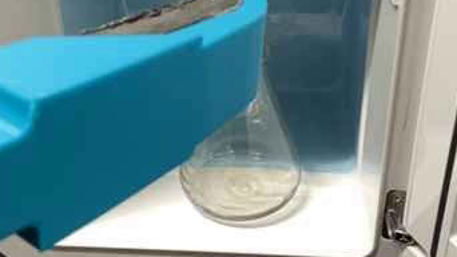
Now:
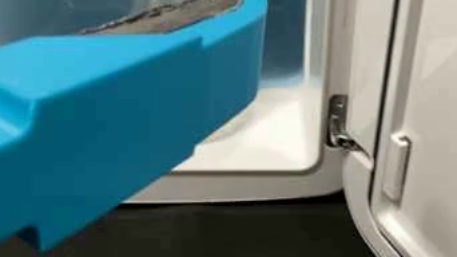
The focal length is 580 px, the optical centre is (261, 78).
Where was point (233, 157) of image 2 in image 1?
[288, 241]
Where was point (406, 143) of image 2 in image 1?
out of view
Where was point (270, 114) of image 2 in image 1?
[324, 199]
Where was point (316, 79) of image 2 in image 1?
[371, 167]
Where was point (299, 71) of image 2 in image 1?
[353, 156]
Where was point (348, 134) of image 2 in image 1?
[405, 229]
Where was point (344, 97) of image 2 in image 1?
[402, 192]
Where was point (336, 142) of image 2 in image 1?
[392, 236]
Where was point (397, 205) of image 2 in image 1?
out of view
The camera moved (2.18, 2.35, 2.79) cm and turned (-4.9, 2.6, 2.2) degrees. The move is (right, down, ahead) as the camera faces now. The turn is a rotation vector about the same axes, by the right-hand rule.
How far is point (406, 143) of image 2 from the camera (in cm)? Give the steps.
Match in image 1: out of view, so can't triangulate
Depth by eye ≈ 26.1 cm
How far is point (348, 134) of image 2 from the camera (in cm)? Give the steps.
Match in image 1: (405, 229)
Lens distortion: small
With the camera's turn undone = (405, 229) rotated by (4.9, -2.6, -2.2) degrees = (380, 171)
Parallax in y = 171 - 134 = 37 px
Pixels from centre = 171 - 78 = 93 px
Depth = (focal length * move down - pixels from centre * move ahead) / parallax = (580 * 2.35 - 93 * 2.79) / 37 = (1363 - 259.47) / 37 = 1103.53 / 37 = 29.8 cm
